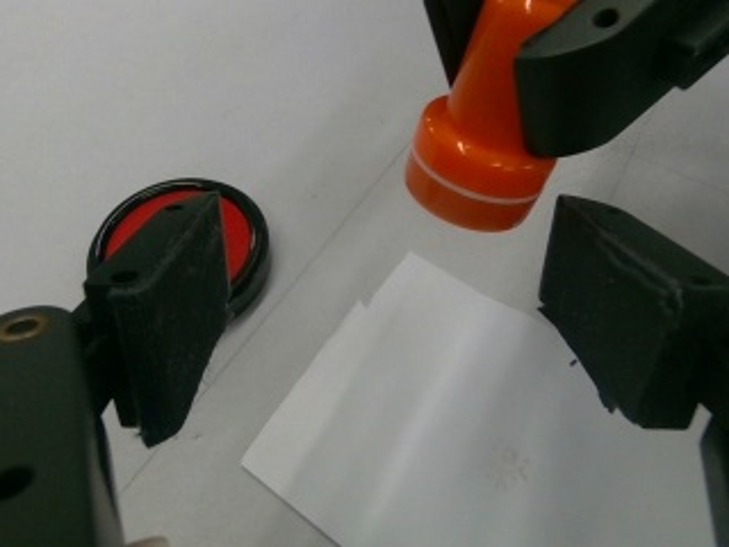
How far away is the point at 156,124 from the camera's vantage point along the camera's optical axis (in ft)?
0.790

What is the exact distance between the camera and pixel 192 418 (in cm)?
16.6

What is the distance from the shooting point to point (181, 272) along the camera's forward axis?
0.081 meters

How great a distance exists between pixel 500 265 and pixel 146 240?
0.151 m

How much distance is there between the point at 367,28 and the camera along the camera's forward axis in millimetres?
287

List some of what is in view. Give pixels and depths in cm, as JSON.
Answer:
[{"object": "stamp", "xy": [479, 137], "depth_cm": 8.4}, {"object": "small white paper slip", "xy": [440, 399], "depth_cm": 17.2}]

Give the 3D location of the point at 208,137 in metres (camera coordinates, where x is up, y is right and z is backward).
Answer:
(0.065, -0.076, -0.237)

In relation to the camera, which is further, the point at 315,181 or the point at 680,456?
the point at 315,181

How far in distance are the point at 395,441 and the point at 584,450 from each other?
0.205 ft

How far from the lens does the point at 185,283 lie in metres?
0.082

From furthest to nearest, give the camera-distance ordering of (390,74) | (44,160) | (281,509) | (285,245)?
(390,74) > (44,160) > (285,245) > (281,509)

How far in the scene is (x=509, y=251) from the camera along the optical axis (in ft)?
0.676

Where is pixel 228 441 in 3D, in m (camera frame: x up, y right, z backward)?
(-0.056, -0.045, -0.163)

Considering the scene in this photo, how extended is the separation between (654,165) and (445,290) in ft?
0.415

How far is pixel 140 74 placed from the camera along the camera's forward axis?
0.858ft

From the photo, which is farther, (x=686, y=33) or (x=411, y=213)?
(x=411, y=213)

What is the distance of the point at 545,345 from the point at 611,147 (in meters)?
0.116

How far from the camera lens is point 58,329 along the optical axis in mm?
68
